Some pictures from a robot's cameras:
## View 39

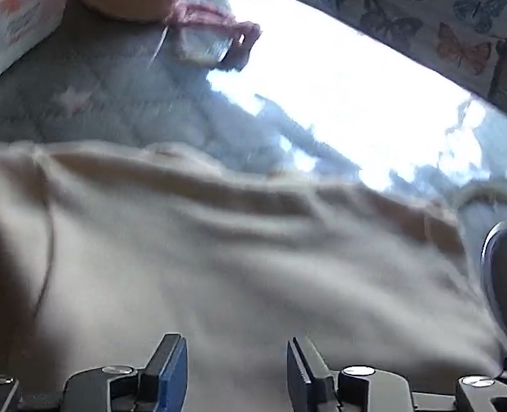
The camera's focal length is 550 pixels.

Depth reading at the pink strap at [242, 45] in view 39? 423 mm
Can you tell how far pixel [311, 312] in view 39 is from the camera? 220 mm
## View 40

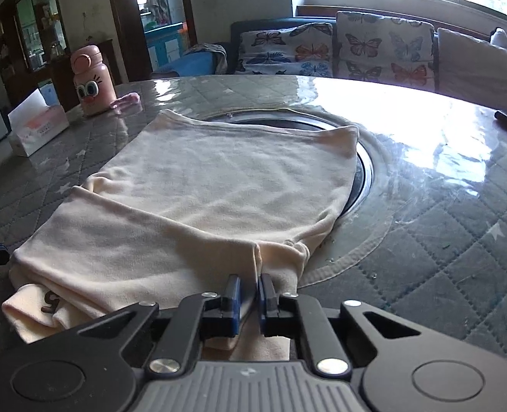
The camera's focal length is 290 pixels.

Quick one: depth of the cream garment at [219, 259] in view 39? 222 mm
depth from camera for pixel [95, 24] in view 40 2037 mm
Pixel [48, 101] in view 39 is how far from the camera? 285 mm
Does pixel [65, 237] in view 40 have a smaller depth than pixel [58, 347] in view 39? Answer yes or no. no
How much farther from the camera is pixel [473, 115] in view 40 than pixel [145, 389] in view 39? 273 mm
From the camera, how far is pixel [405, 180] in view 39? 385 mm
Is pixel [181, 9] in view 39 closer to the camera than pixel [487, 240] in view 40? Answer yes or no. no
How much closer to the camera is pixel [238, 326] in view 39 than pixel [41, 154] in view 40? 209 mm
